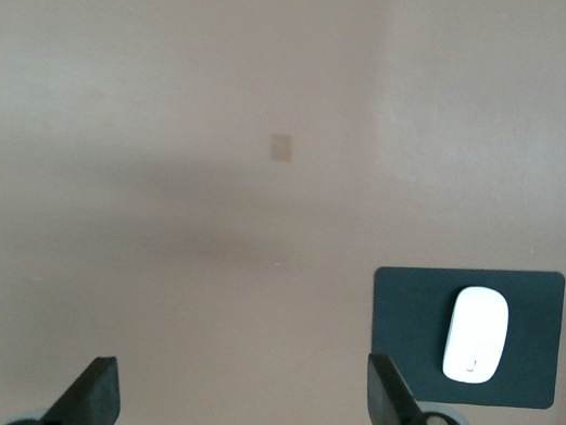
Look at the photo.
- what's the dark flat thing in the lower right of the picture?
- it's a mouse pad.
- Taking depth into account, what's the distance between the spot at pixel (x=495, y=385) and the spot at pixel (x=68, y=38)? (in centimetres)
- 63.4 cm
- Camera distance of the mouse @ (x=475, y=335)? (in centimetres)
- 46.9 cm
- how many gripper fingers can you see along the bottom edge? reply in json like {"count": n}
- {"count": 2}
- distance from the mouse @ (x=475, y=335) to the spot at pixel (x=269, y=325)? (in centimetres)
- 23.0 cm
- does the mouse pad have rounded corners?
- yes, its corners are rounded.
